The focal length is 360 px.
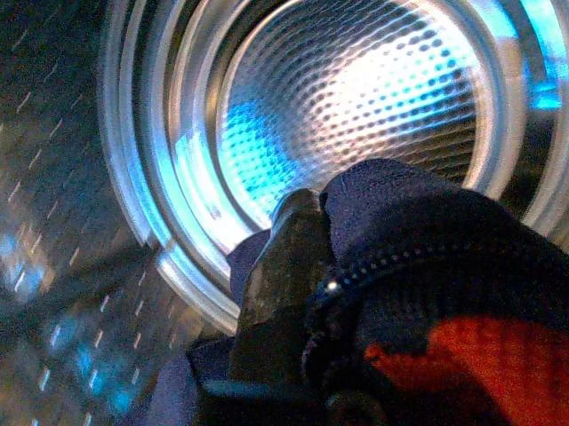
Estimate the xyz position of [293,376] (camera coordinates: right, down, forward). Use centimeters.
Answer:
(0.2, 3.0, 6.5)

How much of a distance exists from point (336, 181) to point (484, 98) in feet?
1.263

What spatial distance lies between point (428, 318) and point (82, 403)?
1.445 ft

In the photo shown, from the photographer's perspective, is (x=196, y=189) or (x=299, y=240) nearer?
(x=299, y=240)

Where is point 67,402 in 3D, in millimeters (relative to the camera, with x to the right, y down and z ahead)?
(-227, 201, 376)

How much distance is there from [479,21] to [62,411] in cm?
58.8

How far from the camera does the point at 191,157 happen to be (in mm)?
521

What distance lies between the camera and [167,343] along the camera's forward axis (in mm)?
447

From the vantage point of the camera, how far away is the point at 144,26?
0.448m

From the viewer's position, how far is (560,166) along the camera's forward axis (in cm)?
35.9

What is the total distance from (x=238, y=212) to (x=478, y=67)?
355mm

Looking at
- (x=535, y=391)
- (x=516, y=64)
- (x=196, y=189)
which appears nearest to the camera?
(x=535, y=391)

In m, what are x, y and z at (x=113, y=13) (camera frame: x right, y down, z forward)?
(-0.211, -0.244, 0.442)

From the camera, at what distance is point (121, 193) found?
1.619 ft

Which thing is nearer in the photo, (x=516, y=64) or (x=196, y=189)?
(x=516, y=64)

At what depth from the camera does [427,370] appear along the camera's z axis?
0.063 meters

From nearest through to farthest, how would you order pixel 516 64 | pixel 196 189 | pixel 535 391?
pixel 535 391 < pixel 516 64 < pixel 196 189

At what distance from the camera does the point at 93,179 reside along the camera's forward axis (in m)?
0.492

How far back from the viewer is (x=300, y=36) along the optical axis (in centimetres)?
45.7

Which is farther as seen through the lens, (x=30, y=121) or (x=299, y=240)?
(x=30, y=121)

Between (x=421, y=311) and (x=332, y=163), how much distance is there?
1.440 ft

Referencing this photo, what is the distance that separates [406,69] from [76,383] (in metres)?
0.514

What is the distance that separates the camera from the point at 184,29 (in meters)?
0.457
